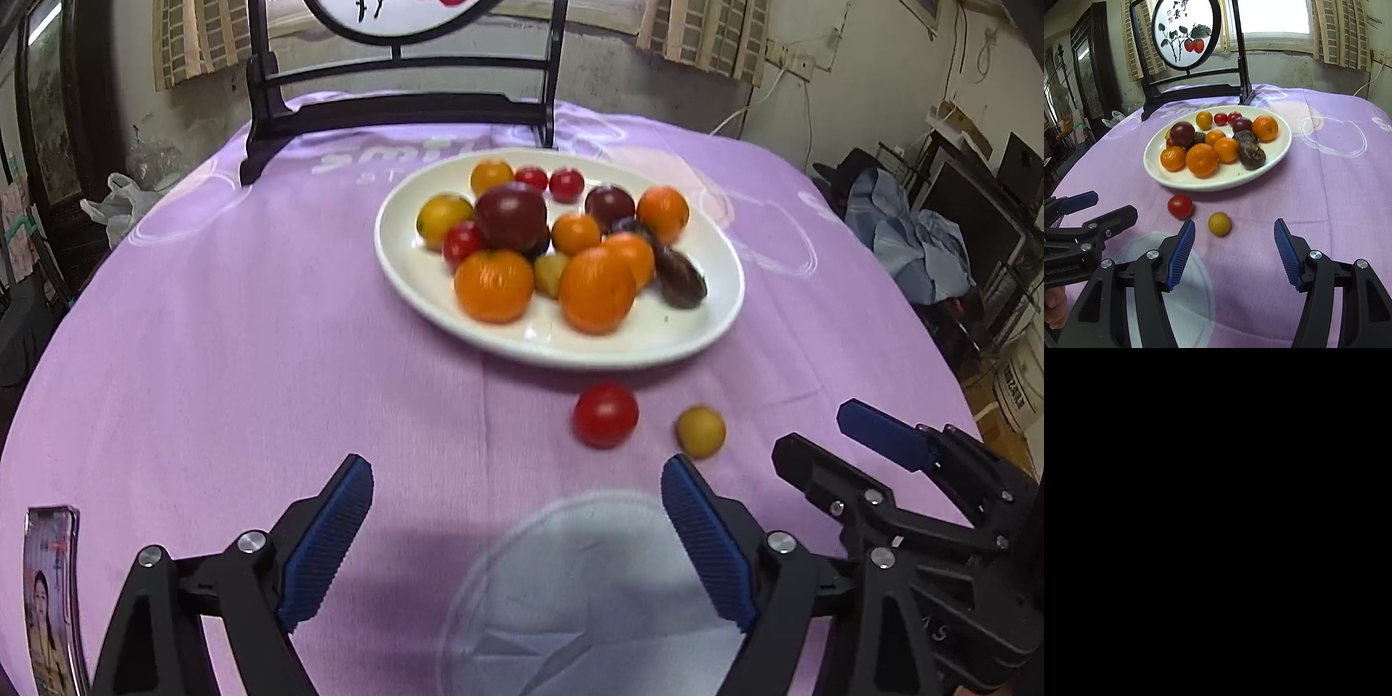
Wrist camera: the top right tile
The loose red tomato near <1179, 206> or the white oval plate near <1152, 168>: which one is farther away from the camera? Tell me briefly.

It would be the white oval plate.

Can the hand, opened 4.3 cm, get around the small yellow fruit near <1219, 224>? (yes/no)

yes

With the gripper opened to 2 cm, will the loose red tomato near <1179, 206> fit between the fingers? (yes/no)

no

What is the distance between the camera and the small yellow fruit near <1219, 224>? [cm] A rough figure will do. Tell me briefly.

Depth: 17 cm.

